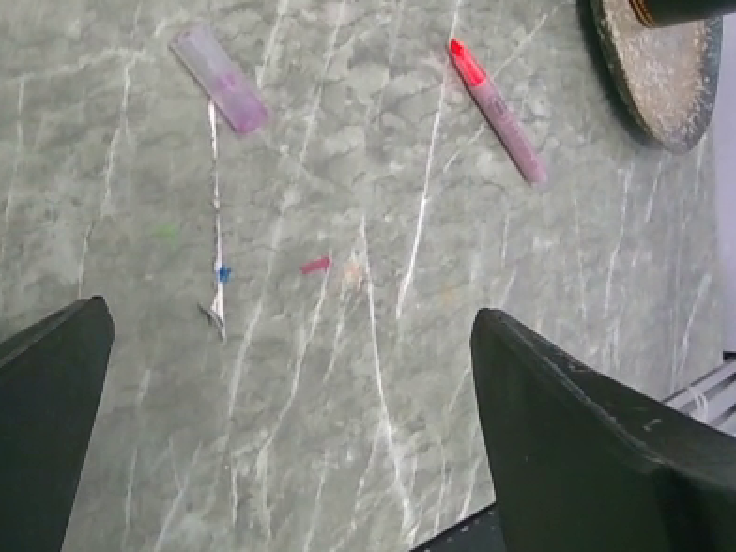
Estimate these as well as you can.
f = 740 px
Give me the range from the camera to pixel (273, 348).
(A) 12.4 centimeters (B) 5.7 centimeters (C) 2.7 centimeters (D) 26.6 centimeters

D

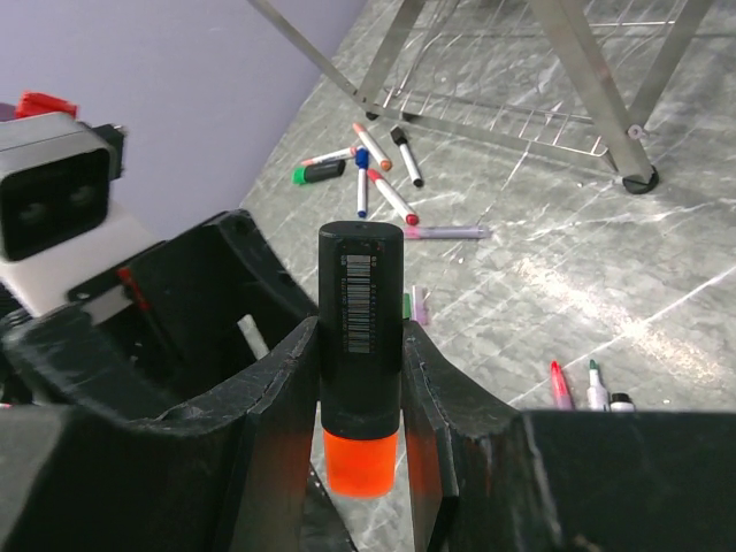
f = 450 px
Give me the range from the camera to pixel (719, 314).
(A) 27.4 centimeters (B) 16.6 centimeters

A

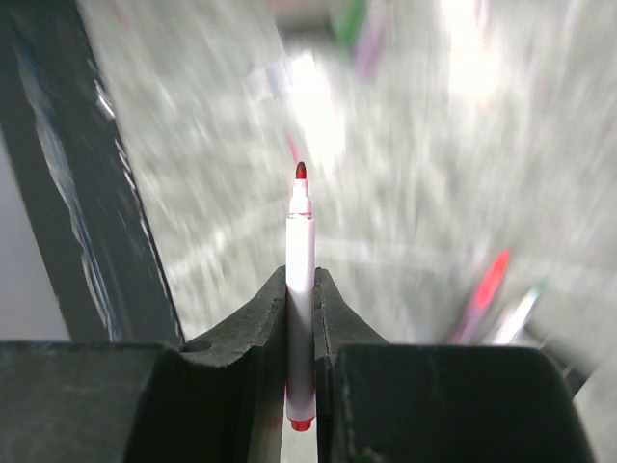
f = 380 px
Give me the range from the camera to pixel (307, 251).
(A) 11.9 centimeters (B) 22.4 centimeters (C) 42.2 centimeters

A

